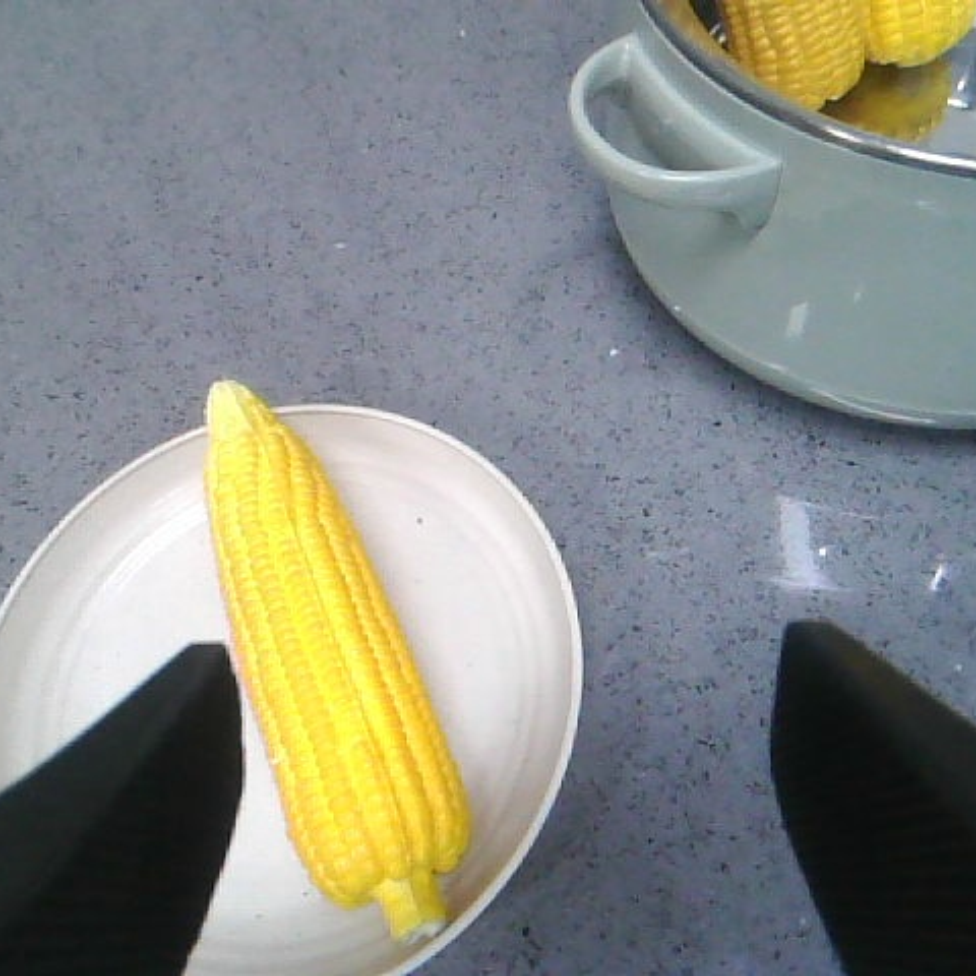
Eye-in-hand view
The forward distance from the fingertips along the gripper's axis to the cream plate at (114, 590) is 21.1 cm.
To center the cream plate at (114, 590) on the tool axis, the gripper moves 13.6 cm left and 10.7 cm down.
